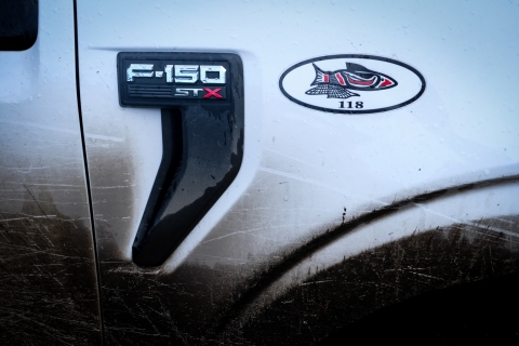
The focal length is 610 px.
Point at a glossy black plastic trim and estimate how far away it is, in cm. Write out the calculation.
Position in the image: (187, 155)
Opposite edges: (159, 265), (207, 53)
Span in pixels = sqrt((207 - 159)**2 + (265 - 53)**2) = 217 px
True span ~ 28.5 cm
Distance from the camera = focal length * true span / span in pixels = 610 * 28.5 / 217 = 80.1 cm
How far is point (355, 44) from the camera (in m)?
0.770
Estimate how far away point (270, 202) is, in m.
0.799
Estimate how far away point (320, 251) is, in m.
0.810
